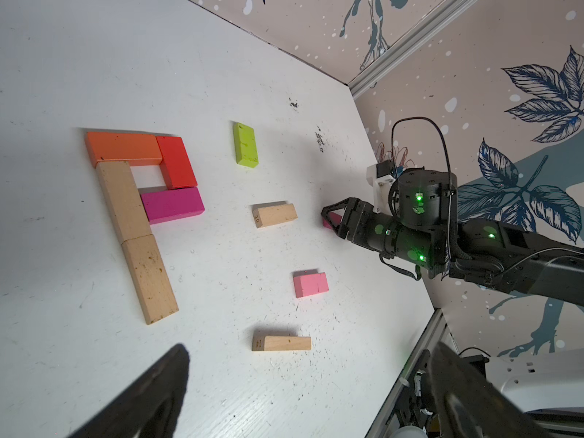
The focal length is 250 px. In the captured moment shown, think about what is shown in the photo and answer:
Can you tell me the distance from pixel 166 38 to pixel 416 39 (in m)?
0.680

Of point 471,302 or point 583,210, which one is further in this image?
point 471,302

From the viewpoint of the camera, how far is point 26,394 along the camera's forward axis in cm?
18.3

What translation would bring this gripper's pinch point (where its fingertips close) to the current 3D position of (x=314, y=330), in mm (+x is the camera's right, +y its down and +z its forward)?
(28, 108, 275)

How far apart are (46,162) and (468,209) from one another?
0.802m

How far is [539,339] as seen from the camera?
1.864 ft

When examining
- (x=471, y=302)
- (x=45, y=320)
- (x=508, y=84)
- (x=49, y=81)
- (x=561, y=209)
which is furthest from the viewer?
(x=471, y=302)

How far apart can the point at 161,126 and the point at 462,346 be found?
0.892 metres

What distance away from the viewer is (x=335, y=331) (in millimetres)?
401

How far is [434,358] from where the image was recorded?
0.090 metres

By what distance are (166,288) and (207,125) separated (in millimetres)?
219

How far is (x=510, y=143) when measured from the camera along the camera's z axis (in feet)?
1.810

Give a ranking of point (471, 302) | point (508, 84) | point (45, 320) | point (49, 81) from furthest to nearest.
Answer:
point (471, 302)
point (508, 84)
point (49, 81)
point (45, 320)

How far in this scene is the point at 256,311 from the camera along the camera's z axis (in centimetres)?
31.9

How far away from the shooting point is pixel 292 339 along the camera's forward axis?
1.016 feet

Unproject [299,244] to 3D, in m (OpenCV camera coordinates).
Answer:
(0.013, 0.038, 0.408)

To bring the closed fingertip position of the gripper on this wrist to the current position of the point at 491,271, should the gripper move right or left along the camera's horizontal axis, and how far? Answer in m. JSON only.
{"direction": "right", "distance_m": 0.228}

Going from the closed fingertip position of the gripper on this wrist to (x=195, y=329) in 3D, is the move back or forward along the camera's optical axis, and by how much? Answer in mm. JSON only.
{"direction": "forward", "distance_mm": 169}

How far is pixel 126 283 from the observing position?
23.9 cm

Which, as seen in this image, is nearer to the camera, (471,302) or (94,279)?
(94,279)

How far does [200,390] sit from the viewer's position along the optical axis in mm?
251

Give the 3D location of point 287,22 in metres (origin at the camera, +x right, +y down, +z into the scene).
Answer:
(-0.008, -0.419, 0.553)

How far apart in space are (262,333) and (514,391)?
0.394 m

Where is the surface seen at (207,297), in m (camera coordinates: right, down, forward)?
(-0.093, 0.082, 0.284)

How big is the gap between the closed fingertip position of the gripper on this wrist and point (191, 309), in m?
0.209

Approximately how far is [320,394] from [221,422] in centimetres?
14.5

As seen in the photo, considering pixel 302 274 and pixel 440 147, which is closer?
pixel 302 274
